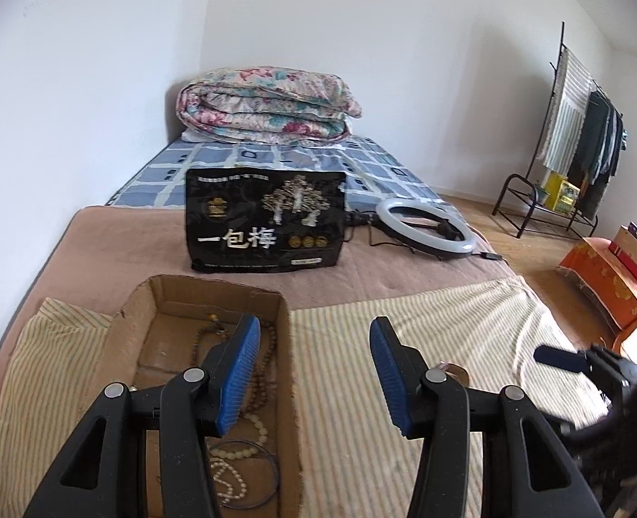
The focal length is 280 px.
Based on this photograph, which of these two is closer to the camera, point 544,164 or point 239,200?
point 239,200

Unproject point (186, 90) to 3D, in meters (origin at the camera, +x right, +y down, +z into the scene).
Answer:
(-0.488, -0.623, 0.812)

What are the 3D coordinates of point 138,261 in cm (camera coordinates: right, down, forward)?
(-28.5, 0.5, 37.7)

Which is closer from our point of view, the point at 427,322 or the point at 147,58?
the point at 427,322

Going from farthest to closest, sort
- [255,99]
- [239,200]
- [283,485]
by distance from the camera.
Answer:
[255,99], [239,200], [283,485]

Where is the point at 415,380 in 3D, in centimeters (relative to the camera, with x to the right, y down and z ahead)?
(3.0, 3.8, 7.7)

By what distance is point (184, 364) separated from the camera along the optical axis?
258 mm

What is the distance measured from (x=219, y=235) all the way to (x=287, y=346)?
199 mm

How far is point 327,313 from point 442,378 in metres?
0.30

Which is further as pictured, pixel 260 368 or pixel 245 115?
pixel 245 115

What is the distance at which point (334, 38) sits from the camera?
117.4cm

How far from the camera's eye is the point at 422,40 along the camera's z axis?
1213 mm

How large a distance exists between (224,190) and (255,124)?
0.77m

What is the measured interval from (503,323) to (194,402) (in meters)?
0.49

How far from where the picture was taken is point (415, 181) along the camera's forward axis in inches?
39.29

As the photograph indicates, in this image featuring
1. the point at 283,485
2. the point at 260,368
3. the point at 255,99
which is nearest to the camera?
the point at 283,485

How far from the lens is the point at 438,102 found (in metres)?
1.48

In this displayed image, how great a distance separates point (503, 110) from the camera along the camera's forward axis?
1520mm

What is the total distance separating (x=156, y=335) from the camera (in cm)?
27.5

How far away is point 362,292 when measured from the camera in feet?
1.39

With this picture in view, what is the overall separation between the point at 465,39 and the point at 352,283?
188.2 centimetres

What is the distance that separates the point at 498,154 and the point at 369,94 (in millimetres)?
1185

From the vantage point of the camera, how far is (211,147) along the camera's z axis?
0.94 meters
